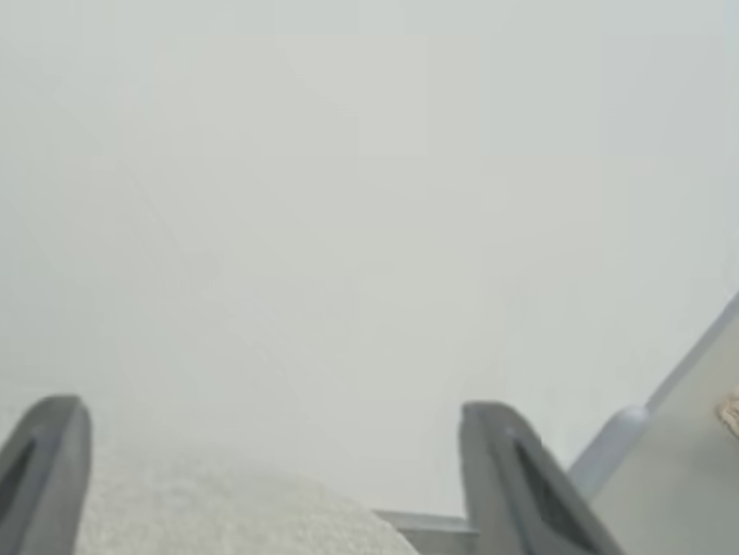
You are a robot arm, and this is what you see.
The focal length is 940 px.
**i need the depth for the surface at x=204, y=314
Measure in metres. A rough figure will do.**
I'd estimate 0.63 m.

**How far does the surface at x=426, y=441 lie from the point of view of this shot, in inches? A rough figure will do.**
The depth is 31 in.

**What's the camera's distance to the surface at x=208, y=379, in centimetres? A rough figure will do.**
Its depth is about 66 cm.

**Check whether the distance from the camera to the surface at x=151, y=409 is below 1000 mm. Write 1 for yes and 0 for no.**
1

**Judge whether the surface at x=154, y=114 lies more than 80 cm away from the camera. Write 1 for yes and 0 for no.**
0

